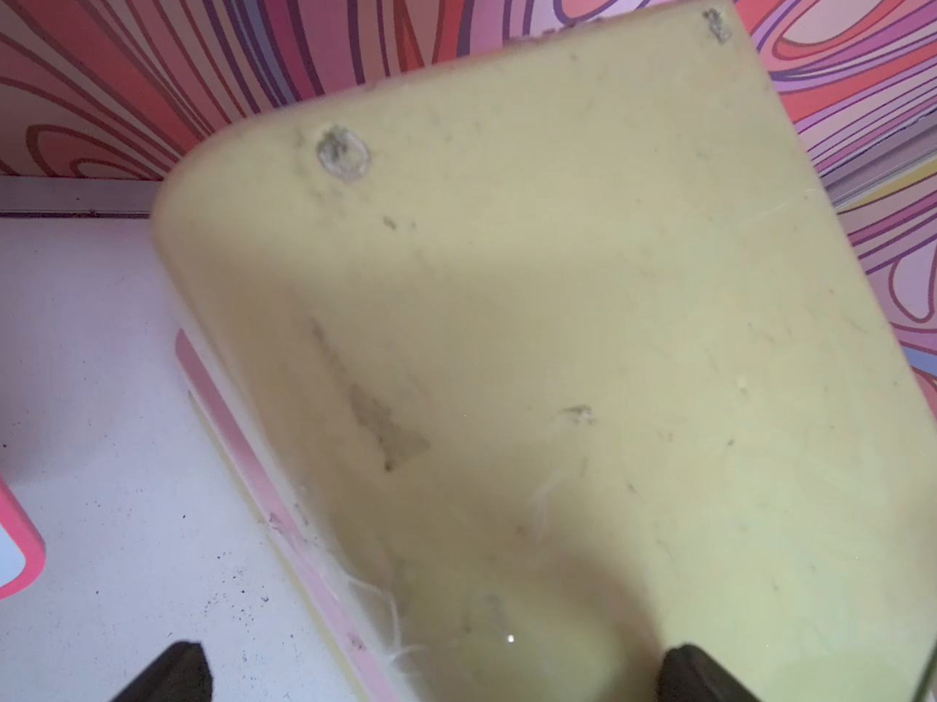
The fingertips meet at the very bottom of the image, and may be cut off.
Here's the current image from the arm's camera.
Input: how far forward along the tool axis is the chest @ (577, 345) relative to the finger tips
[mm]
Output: around 35 mm
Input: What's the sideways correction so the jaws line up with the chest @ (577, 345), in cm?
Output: right: 2.8 cm
